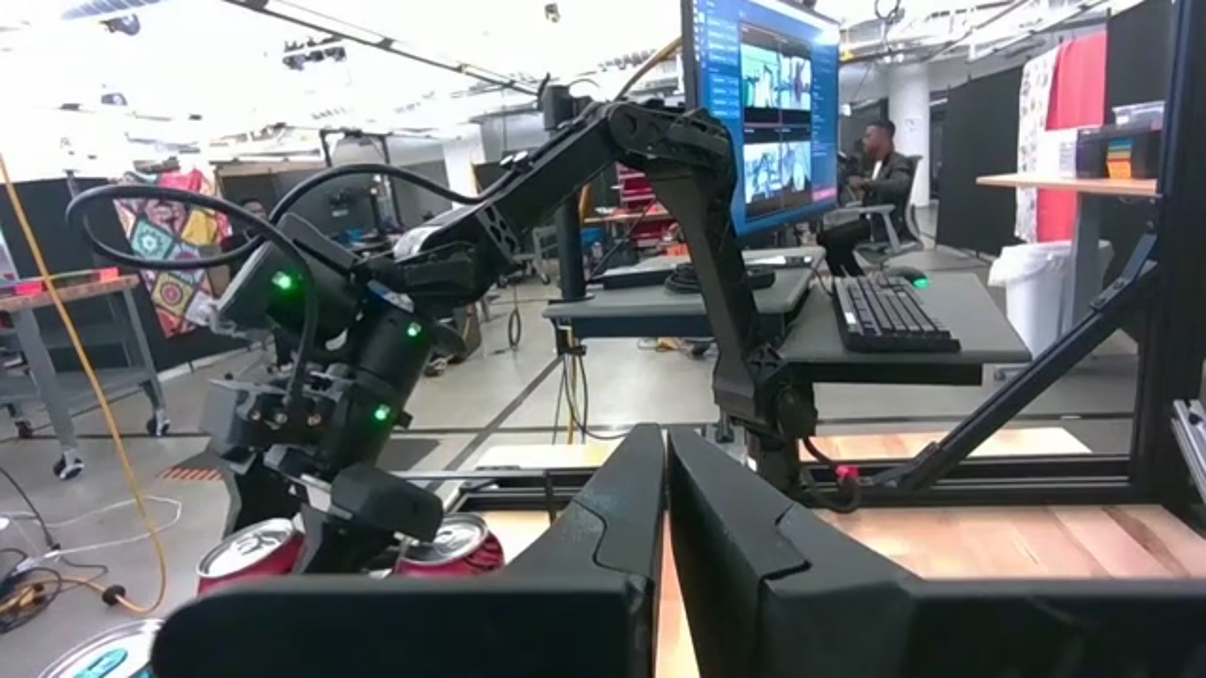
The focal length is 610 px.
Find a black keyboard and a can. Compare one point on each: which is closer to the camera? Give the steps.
Black keyboard: pixel (886, 322), depth: about 95.3 cm
Can: pixel (462, 554), depth: about 35.2 cm
Depths: 35.2 < 95.3
Closer to the camera: can
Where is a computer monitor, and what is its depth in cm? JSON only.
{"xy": [760, 44], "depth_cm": 102.3}
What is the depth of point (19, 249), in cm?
370.4
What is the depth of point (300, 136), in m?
5.033
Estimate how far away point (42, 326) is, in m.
3.426
